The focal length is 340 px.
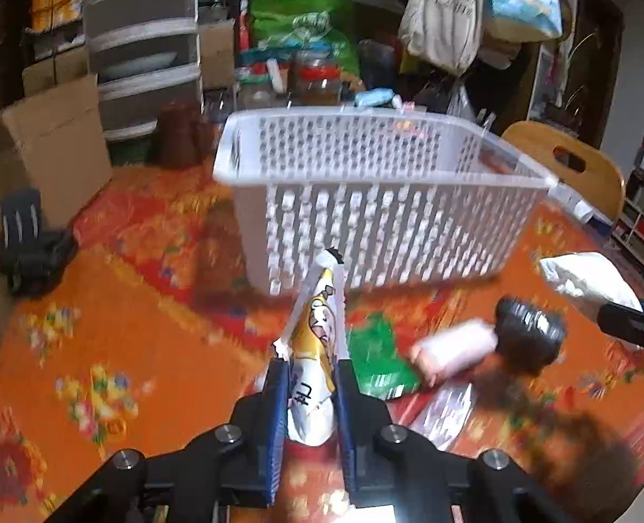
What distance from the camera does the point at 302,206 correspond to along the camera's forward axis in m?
0.227

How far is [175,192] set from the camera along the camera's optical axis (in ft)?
1.525

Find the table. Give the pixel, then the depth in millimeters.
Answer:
(100, 331), 251 millimeters

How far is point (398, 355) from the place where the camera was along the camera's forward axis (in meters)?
0.247

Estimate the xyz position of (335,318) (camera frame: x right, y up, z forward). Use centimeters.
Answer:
(0.6, -2.3, 13.5)

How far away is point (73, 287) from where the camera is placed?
293 millimetres

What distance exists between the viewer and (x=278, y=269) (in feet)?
0.872

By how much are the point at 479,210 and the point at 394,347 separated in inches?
5.17

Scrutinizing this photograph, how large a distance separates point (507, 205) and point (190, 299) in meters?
0.298

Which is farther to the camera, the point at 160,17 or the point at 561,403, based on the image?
the point at 160,17

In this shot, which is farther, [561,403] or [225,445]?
[561,403]

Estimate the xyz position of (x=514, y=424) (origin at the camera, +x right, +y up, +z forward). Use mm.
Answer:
(149, -121, 203)

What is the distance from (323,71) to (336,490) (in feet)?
2.319

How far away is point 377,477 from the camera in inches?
2.47

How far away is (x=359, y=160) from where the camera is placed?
42.4cm

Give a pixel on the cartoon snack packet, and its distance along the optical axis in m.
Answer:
[315,353], 0.120 m

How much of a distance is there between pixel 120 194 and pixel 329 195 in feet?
1.360

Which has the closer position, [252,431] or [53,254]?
[252,431]

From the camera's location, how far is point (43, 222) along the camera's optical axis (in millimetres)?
330
